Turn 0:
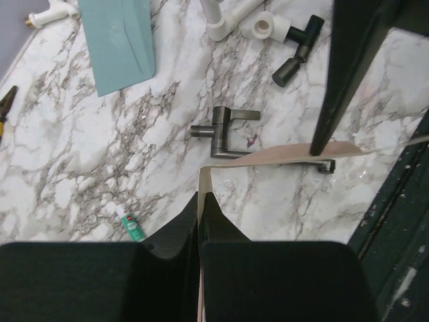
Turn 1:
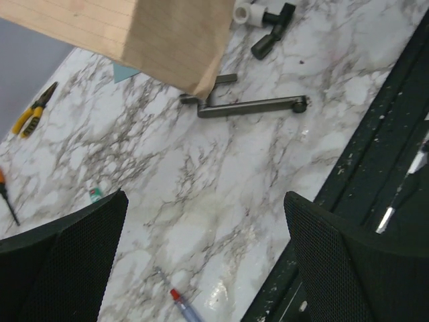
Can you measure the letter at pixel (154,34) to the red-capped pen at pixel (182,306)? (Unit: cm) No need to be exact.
38 cm

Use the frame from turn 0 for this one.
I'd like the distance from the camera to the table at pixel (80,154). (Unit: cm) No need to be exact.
49 cm

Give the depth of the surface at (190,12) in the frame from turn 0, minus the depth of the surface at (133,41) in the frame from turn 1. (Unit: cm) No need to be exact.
34 cm

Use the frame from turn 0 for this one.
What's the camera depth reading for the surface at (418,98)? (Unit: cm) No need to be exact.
41 cm

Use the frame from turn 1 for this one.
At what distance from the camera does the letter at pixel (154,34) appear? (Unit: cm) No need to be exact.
16 cm

